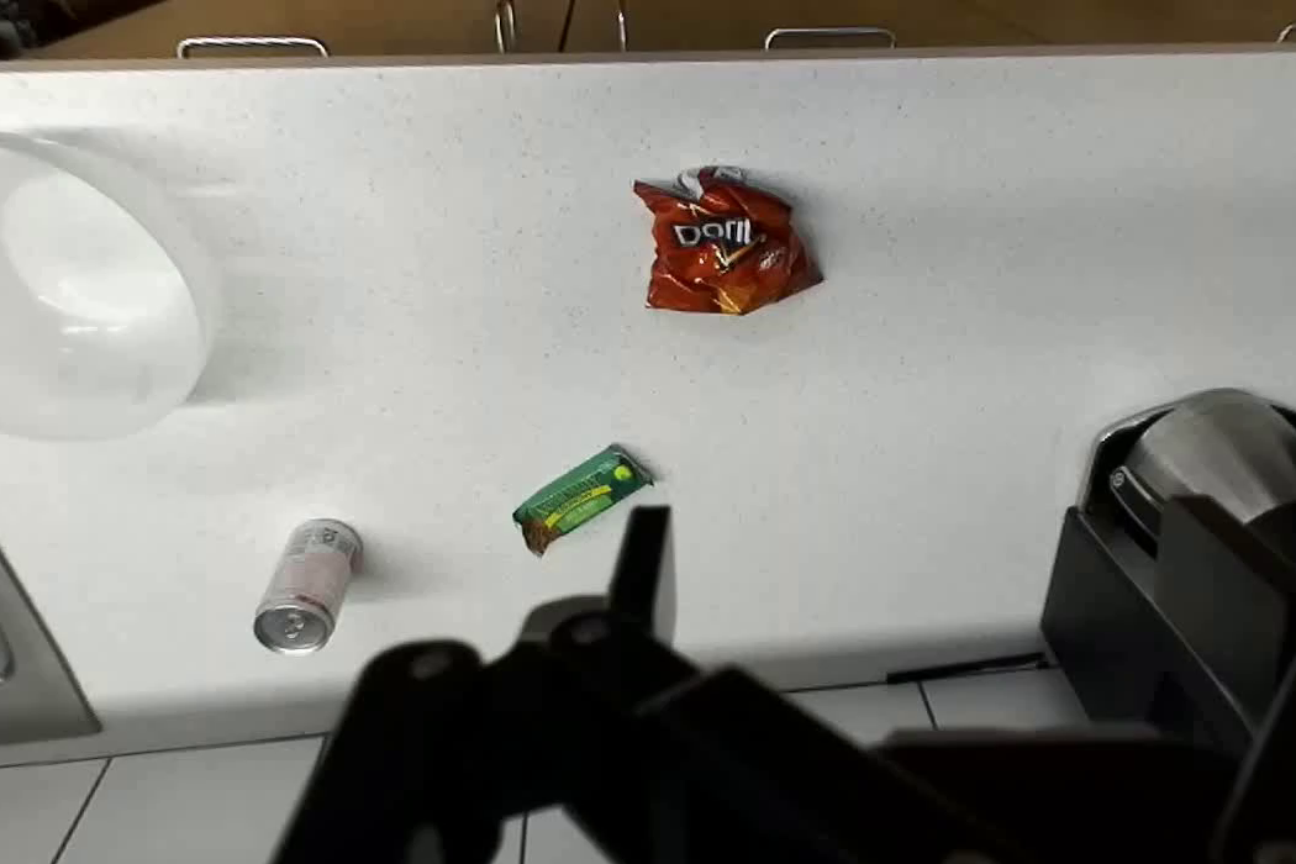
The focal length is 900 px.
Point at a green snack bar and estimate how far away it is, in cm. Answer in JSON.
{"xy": [584, 498], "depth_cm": 75.6}
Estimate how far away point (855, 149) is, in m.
0.64
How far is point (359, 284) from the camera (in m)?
0.65
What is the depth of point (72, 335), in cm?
63.3
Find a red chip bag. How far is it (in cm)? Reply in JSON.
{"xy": [730, 248], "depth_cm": 61.8}
